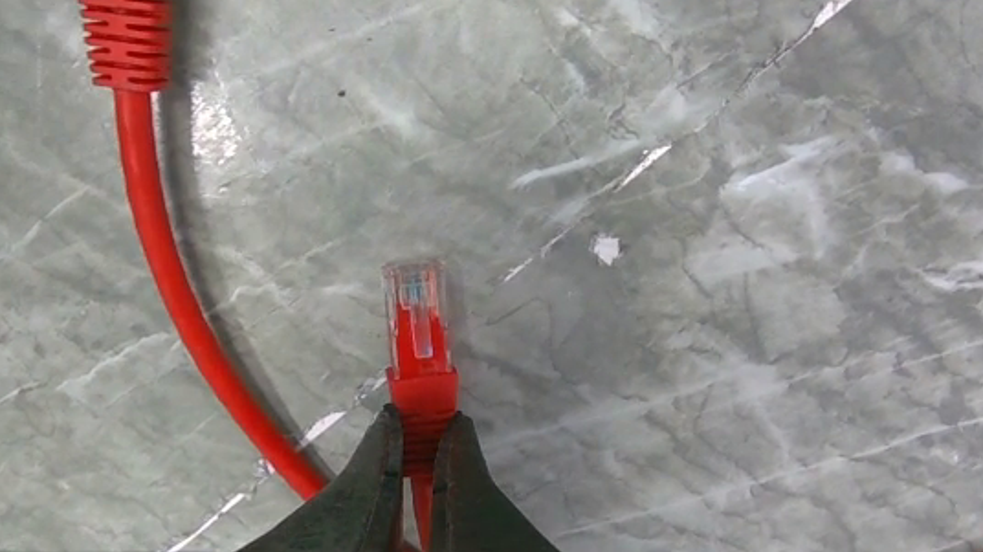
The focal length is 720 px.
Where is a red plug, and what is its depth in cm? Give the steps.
Pixel: (422, 375)
Endpoints: (397, 408), (455, 400)
Size in the image = √((455 − 397)² + (408 − 400)²) = 59 px
Physical size ≈ 1.1 cm
Distance from the camera = focal length × physical size / size in the image = 720 × 1.1 / 59 = 13.4 cm
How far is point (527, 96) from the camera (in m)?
0.129
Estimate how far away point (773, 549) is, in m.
0.172
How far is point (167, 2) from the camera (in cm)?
11.5
